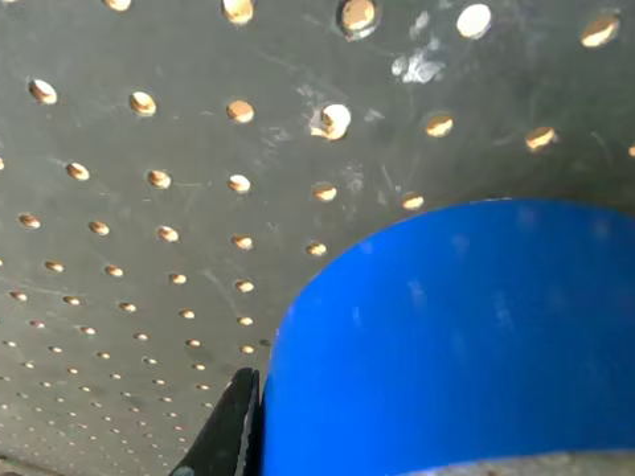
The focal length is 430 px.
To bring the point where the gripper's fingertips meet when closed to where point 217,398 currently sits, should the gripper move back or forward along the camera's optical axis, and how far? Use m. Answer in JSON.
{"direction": "forward", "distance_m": 0.082}

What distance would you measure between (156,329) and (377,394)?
10.0 centimetres

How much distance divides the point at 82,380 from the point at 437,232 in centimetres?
16.4

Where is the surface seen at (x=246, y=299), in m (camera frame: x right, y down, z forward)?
(-0.020, 0.018, 0.122)

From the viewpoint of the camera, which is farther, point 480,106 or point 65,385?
point 65,385

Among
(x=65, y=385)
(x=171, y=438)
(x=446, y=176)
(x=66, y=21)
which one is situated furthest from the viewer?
(x=171, y=438)

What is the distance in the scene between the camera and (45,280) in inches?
4.72

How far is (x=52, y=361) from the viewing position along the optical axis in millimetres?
161

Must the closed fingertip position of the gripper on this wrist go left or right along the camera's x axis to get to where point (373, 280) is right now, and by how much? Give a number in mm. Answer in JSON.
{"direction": "right", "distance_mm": 19}

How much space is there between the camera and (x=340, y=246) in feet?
0.34

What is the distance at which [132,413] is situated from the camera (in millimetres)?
199

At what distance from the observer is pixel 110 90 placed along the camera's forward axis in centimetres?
7.5

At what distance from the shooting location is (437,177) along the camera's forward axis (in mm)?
87

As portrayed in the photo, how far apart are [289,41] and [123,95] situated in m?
0.03

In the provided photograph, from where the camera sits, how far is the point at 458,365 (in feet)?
0.19

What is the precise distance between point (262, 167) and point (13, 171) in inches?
2.20

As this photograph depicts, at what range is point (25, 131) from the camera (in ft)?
0.27

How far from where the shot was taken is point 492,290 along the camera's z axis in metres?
0.07

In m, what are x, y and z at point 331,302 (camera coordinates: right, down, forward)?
(0.002, 0.011, 0.078)

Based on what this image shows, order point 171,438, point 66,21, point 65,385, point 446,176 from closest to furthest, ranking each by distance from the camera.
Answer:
point 66,21 < point 446,176 < point 65,385 < point 171,438

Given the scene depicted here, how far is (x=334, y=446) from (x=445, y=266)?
0.03m

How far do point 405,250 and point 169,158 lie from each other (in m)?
0.05

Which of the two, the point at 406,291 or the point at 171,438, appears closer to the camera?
the point at 406,291

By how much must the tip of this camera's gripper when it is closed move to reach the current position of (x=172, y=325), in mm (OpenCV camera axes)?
(-38, -3, 37)

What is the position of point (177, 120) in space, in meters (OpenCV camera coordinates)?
(-0.026, -0.022, 0.079)

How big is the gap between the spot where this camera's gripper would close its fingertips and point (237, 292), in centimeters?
3.0
